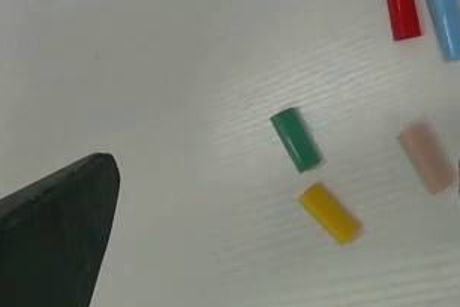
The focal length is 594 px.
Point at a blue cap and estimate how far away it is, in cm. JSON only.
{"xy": [450, 24], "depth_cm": 25.5}
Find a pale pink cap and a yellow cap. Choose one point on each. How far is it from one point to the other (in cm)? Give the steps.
Pale pink cap: at (424, 156), depth ≈ 26.4 cm
Yellow cap: at (330, 213), depth ≈ 28.2 cm
Offset across the image ≈ 5.1 cm
Depth offset = 28.2 - 26.4 = 1.8 cm
Distance = sqrt(offset across the image^2 + depth offset^2) = sqrt(5.1^2 + 1.8^2) = 5.4 cm
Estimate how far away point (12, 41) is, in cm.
35.5
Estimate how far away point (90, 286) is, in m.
0.132
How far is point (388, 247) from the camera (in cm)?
27.6
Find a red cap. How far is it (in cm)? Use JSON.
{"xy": [402, 3], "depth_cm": 26.3}
